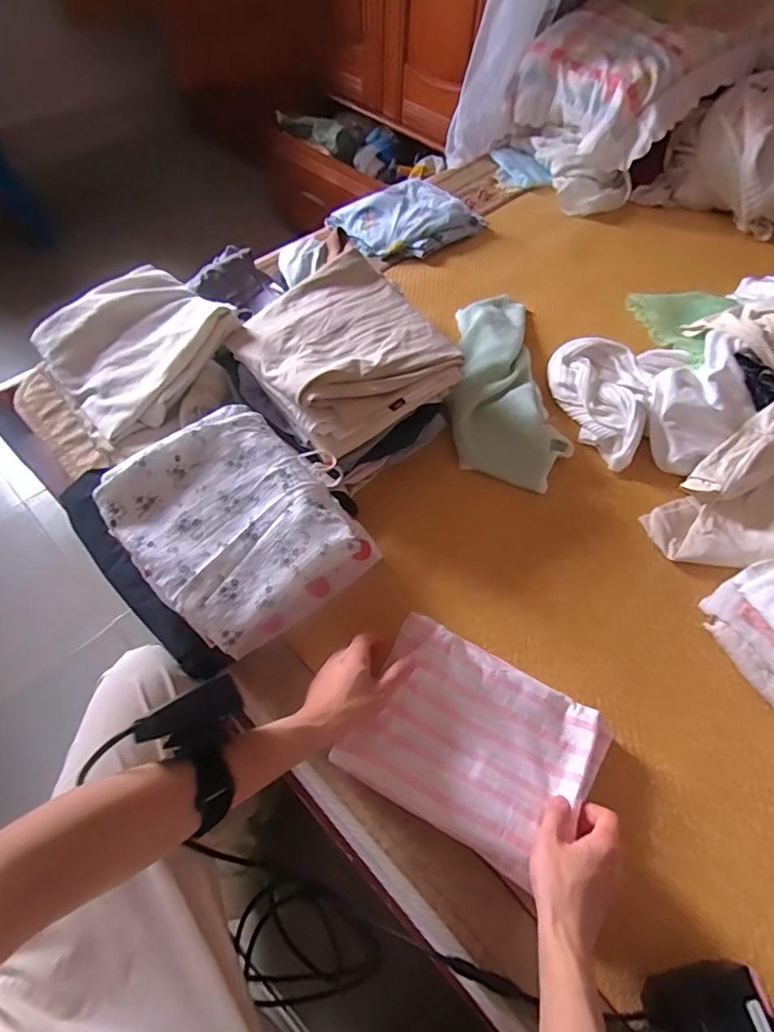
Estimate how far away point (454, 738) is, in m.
0.487
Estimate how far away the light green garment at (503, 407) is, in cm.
78.3
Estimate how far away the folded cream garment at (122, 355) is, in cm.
70.2
